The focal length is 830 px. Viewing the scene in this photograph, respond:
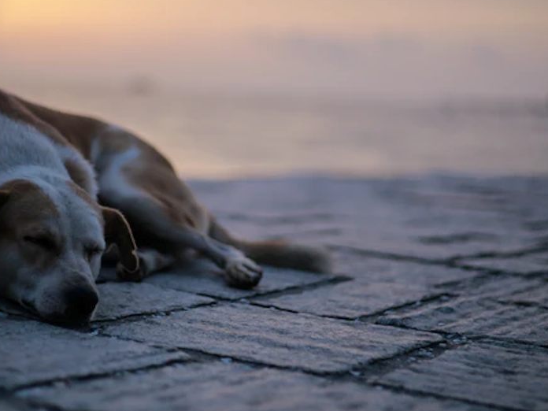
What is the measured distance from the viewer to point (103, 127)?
4618 millimetres

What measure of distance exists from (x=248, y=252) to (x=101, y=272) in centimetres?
91

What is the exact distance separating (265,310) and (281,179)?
6783 mm

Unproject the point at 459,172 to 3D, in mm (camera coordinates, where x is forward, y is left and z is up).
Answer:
(13508, -2942, 519)

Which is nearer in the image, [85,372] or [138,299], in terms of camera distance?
[85,372]

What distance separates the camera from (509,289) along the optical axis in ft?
13.9

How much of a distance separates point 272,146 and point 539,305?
17927 mm

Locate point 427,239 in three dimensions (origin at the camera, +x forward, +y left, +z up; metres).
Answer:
(5.95, -1.08, -0.24)

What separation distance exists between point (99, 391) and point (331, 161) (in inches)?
646

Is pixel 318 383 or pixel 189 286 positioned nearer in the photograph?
pixel 318 383

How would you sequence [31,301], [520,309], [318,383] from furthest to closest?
1. [520,309]
2. [31,301]
3. [318,383]

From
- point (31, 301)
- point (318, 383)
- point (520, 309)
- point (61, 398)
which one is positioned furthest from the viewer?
point (520, 309)

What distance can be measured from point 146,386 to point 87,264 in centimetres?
95

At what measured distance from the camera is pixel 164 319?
3095mm

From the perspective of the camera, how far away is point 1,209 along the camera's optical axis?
9.96ft

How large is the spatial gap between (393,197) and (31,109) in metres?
5.48

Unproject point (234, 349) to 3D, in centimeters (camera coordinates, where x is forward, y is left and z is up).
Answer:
(273, 13, -47)

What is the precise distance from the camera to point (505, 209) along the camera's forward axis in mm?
8203

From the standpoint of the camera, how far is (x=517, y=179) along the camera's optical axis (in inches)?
453

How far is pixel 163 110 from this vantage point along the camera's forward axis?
129ft

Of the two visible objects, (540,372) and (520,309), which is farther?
(520,309)

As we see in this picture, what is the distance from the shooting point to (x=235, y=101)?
2428 inches

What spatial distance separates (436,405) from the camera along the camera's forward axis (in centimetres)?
230
